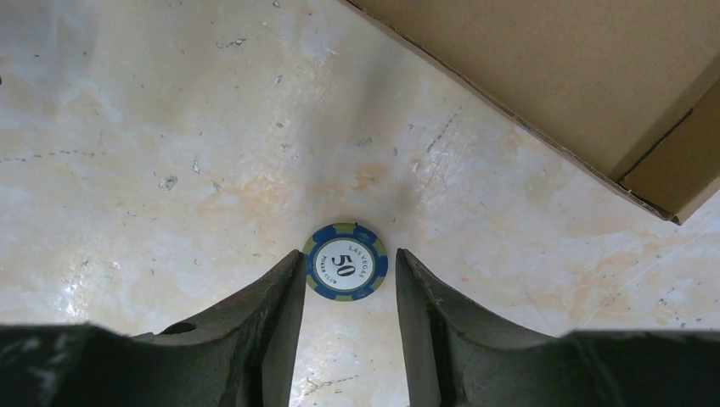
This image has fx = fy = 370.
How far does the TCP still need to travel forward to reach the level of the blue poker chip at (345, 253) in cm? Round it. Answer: ~1 centimetre
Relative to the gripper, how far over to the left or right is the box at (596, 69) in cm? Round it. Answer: right by 9 centimetres
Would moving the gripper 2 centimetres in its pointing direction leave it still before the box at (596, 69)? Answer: yep
